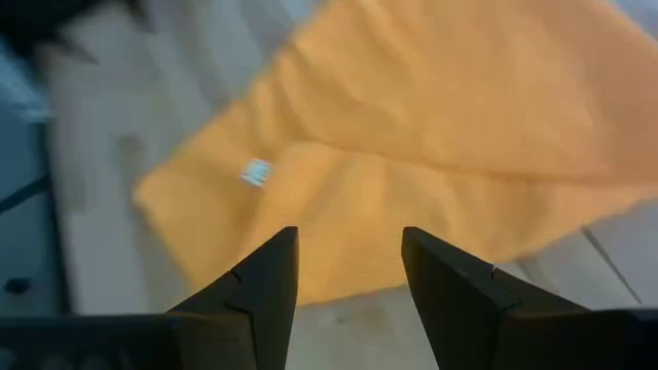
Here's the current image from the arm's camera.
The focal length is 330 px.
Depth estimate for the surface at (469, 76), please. approximately 25.6 centimetres
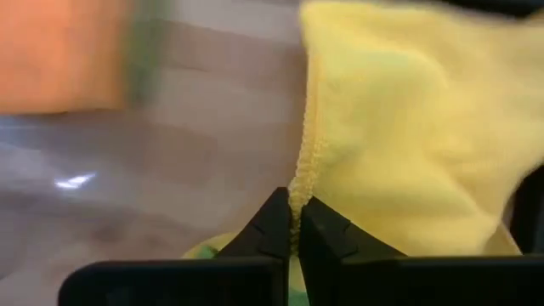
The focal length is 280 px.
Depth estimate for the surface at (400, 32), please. approximately 20.6 centimetres
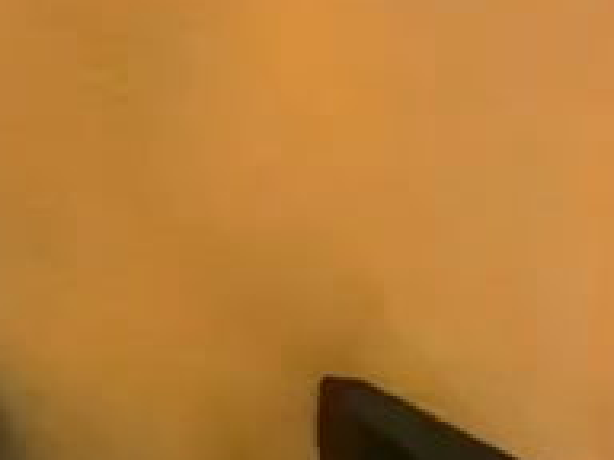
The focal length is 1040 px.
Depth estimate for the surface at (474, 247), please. approximately 14.2 centimetres
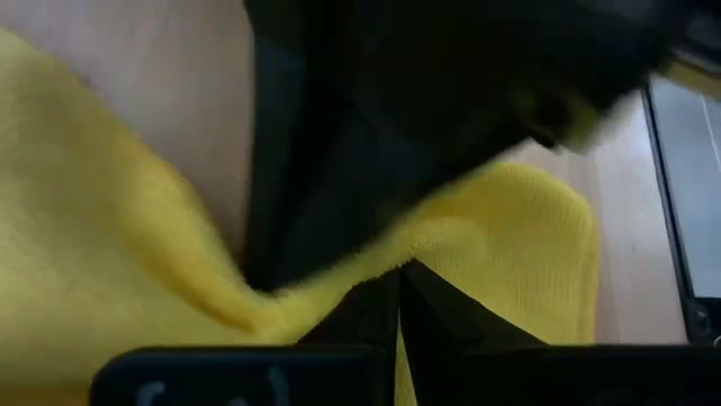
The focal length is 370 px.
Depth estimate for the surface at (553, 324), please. approximately 12.7 centimetres
